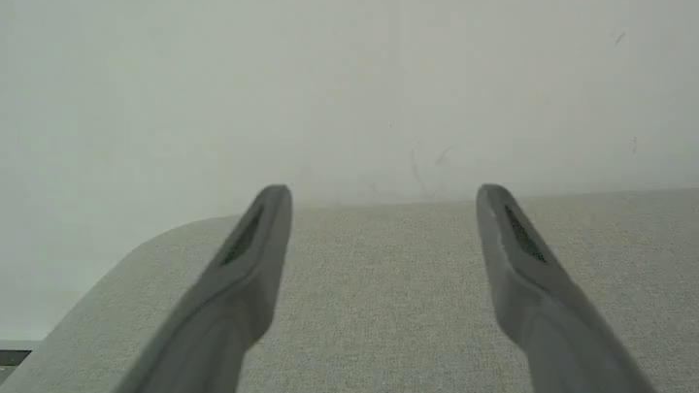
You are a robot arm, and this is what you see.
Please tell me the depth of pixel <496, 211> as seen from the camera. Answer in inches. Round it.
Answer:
4 in
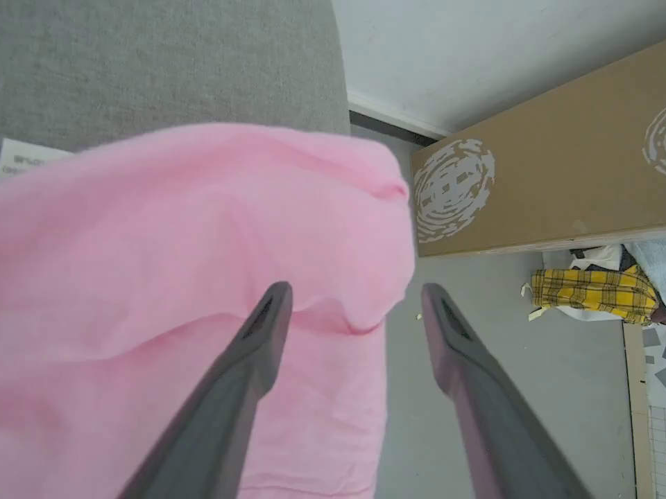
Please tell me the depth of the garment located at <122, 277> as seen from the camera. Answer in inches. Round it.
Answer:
6 in
